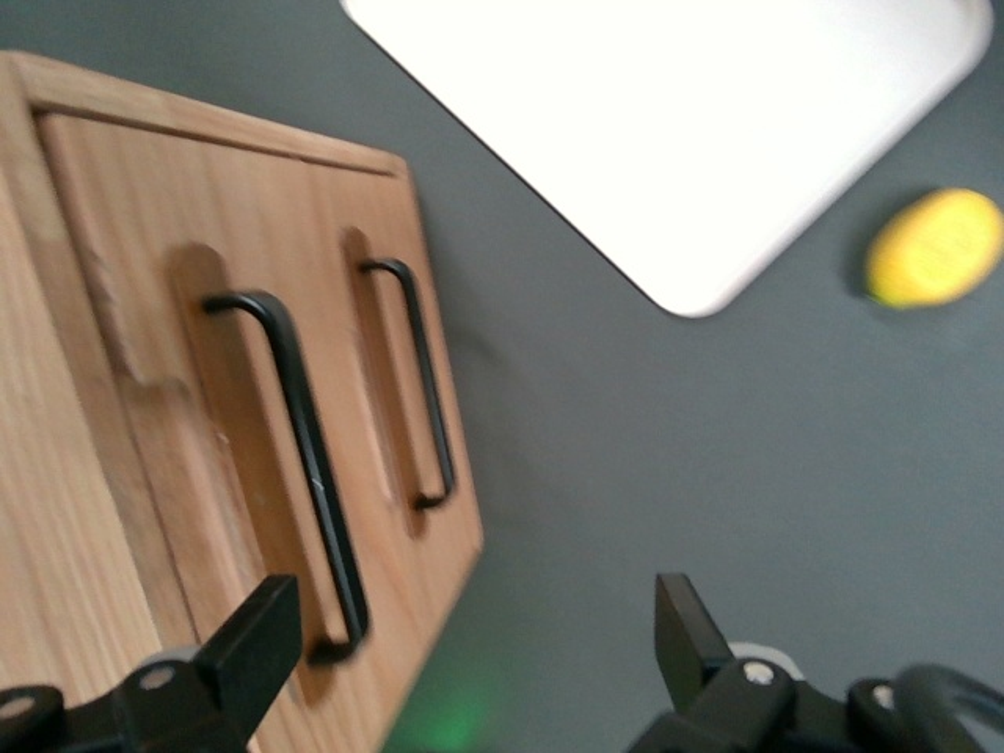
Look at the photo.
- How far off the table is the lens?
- 48.3 cm
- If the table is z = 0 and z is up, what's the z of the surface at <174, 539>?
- 32.1 cm
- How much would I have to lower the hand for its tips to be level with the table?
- 35.3 cm
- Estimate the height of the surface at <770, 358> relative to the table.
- 0.0 cm
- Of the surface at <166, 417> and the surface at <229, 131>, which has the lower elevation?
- the surface at <229, 131>
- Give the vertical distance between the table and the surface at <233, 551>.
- 29.7 cm
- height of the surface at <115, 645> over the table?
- 34.6 cm
